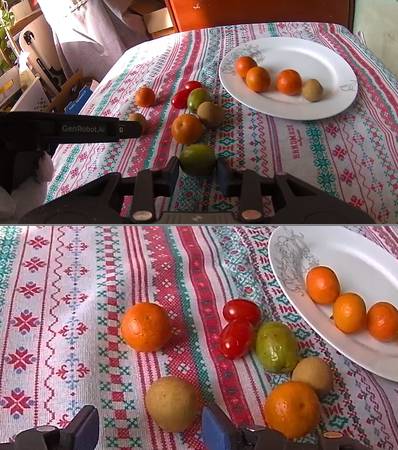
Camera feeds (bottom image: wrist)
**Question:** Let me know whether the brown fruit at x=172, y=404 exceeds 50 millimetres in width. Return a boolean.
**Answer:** false

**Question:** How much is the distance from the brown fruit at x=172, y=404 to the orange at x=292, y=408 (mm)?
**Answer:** About 66 millimetres, straight-line.

